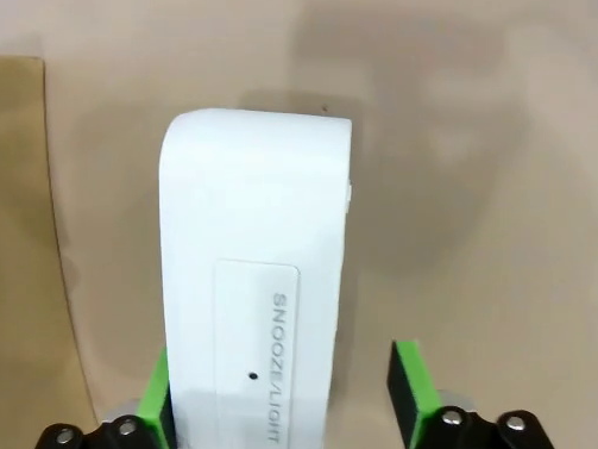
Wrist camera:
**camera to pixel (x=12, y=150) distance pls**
16.2 cm

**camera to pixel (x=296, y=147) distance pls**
10.1 cm

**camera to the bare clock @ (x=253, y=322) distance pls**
10.9 cm

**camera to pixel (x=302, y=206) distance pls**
10.2 cm

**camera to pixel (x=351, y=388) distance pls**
19.0 cm

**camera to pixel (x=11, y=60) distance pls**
15.6 cm

